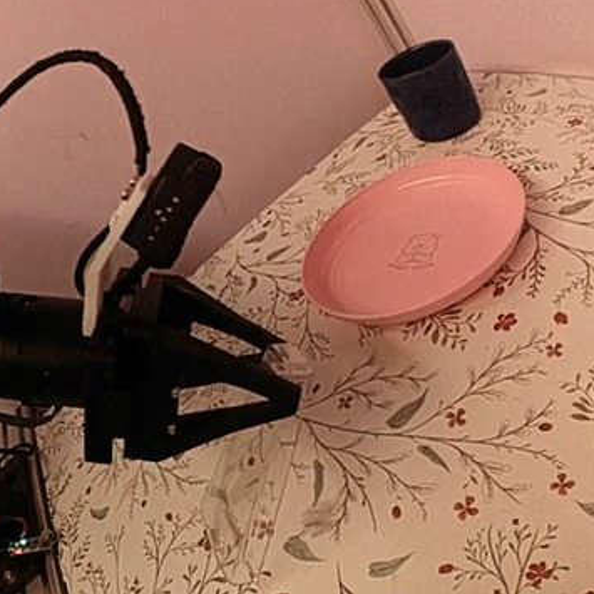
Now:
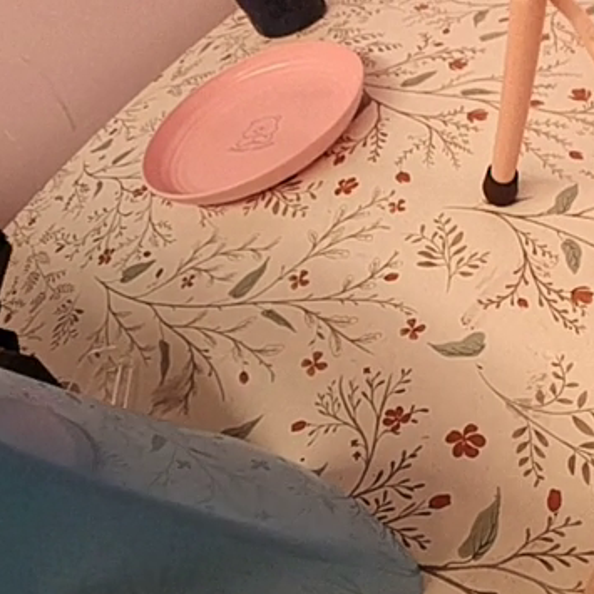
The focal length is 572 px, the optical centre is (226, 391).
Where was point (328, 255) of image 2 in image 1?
[486, 395]
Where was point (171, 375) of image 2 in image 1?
[324, 498]
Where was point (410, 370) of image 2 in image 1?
[556, 526]
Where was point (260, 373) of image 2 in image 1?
[412, 510]
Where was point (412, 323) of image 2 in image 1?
[562, 478]
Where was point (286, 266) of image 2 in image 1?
[444, 402]
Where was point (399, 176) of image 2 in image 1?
[557, 317]
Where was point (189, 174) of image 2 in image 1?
[349, 288]
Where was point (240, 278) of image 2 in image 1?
[397, 408]
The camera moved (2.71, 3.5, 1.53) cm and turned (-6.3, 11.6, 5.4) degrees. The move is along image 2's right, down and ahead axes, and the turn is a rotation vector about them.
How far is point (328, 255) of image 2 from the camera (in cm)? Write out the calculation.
Same point in image 1: (486, 395)
Lens distortion: too large to triangulate
Depth by eye ≈ 32.9 cm
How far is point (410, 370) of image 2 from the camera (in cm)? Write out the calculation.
Same point in image 1: (556, 526)
Lens distortion: too large to triangulate
Depth by eye ≈ 26.5 cm
